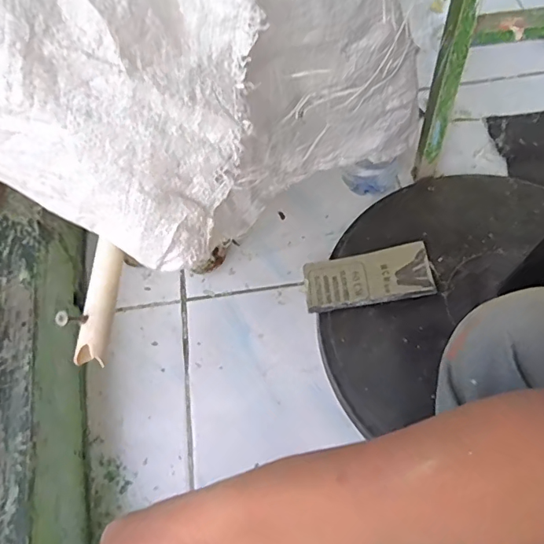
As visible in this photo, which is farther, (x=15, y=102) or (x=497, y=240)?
(x=497, y=240)

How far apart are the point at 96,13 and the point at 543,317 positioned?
0.334 metres

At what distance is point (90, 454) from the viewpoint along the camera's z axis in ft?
1.652

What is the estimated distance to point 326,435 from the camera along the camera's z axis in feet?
1.652

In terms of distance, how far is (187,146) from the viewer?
12.29 inches

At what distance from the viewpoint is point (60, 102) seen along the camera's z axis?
0.885 ft

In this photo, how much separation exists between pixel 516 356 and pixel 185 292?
38.5cm

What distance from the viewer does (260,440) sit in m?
0.504

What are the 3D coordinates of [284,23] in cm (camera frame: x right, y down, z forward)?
(0.9, -18.1, 35.0)

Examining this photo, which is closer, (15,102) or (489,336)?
(15,102)

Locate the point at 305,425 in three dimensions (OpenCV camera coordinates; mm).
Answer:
(35, 162, 508)

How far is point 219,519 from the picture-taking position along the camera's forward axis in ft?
0.810

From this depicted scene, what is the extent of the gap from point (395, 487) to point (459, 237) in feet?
1.235

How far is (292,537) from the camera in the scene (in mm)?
251

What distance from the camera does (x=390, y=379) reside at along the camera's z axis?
0.488 metres

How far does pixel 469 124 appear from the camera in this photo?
2.270 feet

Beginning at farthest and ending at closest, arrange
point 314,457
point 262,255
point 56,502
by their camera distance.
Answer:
point 262,255 → point 56,502 → point 314,457

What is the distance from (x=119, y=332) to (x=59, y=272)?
97 mm

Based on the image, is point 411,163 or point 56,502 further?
point 411,163

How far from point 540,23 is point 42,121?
0.517m

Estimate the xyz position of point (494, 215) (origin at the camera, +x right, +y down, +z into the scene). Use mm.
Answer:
(263, -66, 568)

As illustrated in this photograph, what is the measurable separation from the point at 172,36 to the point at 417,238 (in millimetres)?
364

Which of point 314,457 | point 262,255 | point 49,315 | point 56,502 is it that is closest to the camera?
point 314,457
